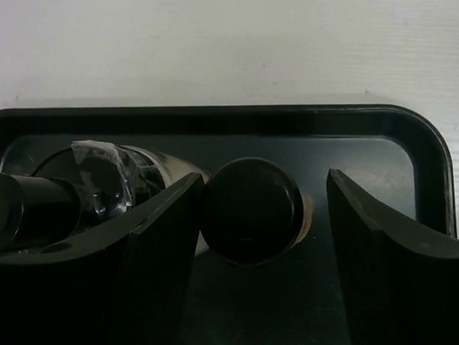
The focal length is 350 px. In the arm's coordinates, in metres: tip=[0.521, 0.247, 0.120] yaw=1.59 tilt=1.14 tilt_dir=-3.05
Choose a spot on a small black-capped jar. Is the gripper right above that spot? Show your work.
Small black-capped jar: at (253, 225)
Where the gripper would land: (264, 179)
Error right in the image ~ 0.000 m
Error up in the image ~ -0.019 m
Image right, in the arm's axes = (cos(yaw), sin(yaw)) = (cos(1.59), sin(1.59)) = (-0.019, 1.000)
Image up, in the arm's axes = (-sin(yaw), cos(yaw)) = (-1.000, -0.019)
Move = error right * image right + error up * image up = 0.000 * (-0.019, 1.000) + (-0.019) * (-1.000, -0.019) = (0.019, 0.000) m
Target = tip + move = (0.521, 0.247) + (0.019, 0.000) = (0.540, 0.247) m
Length of the move = sqrt(0.019**2 + 0.000**2) = 0.019 m
Lined up (within 0.02 m)? 0.019 < 0.02, so yes
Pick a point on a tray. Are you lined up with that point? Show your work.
Tray: at (417, 140)
Where the gripper would land: (264, 179)
Error right in the image ~ 0.083 m
Error up in the image ~ 0.031 m
Image right, in the arm's axes = (cos(yaw), sin(yaw)) = (cos(1.59), sin(1.59)) = (-0.019, 1.000)
Image up, in the arm's axes = (-sin(yaw), cos(yaw)) = (-1.000, -0.019)
Move = error right * image right + error up * image up = 0.083 * (-0.019, 1.000) + 0.031 * (-1.000, -0.019) = (-0.033, 0.082) m
Target = tip + move = (0.521, 0.247) + (-0.033, 0.082) = (0.488, 0.329) m
Length of the move = sqrt((-0.033)**2 + 0.082**2) = 0.088 m
Lined up (within 0.02 m)? 0.088 >= 0.02, so no
